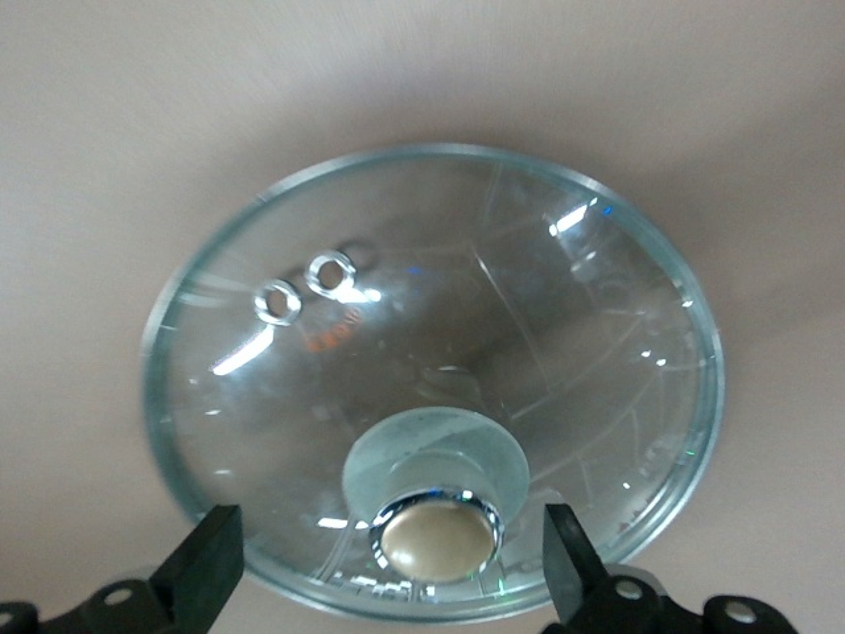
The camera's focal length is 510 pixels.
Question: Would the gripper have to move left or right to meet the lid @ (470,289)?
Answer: The lid @ (470,289)? right.

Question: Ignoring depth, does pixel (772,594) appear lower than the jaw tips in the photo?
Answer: Yes.

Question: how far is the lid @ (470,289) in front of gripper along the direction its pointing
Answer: About 1.2 inches along the axis.

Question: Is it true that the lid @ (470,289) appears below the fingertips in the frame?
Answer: No.

